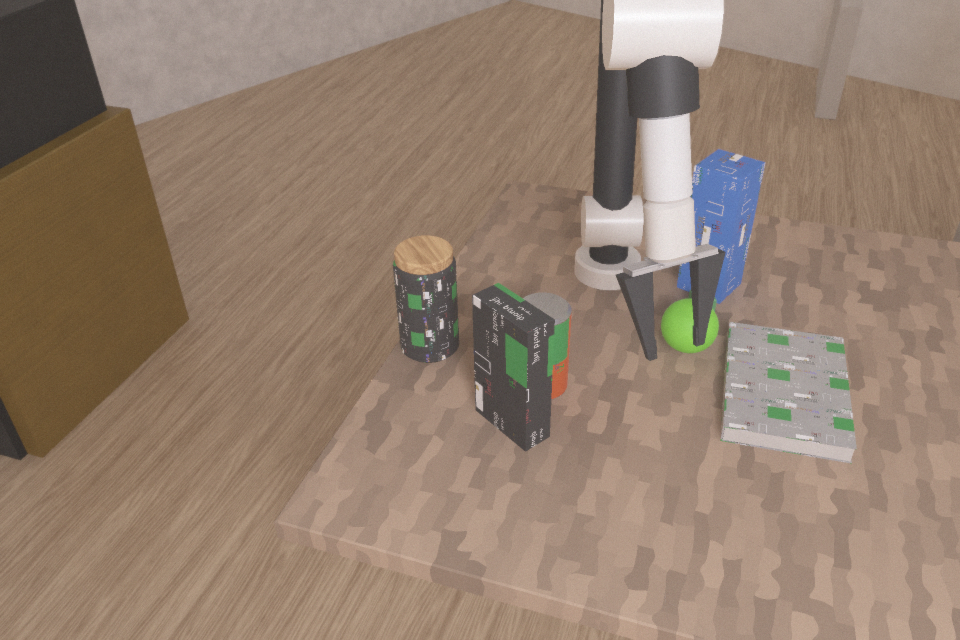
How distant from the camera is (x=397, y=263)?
1.004 m

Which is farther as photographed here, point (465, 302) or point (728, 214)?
point (465, 302)

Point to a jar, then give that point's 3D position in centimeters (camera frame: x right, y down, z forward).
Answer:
(426, 298), at (-6.6, -2.6, 101.0)

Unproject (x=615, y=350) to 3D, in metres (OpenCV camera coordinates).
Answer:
(0.179, 0.040, 1.091)

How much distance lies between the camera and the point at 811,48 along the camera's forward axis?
419.8 cm

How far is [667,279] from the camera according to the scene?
1225mm

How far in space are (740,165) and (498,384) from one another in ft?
1.491

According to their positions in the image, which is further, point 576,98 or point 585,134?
point 576,98

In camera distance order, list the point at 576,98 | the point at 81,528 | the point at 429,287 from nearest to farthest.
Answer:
the point at 429,287
the point at 81,528
the point at 576,98

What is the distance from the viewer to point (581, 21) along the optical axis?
194.62 inches

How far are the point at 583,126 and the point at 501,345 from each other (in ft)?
9.704

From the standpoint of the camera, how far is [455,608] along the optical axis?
5.571 feet

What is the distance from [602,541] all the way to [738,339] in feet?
1.213

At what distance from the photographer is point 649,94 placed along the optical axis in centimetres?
64.0

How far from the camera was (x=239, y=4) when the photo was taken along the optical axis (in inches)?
155.06

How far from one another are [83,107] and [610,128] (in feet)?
4.984

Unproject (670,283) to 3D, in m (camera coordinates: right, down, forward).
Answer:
(0.281, -0.054, 1.216)

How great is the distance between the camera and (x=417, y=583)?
5.738ft
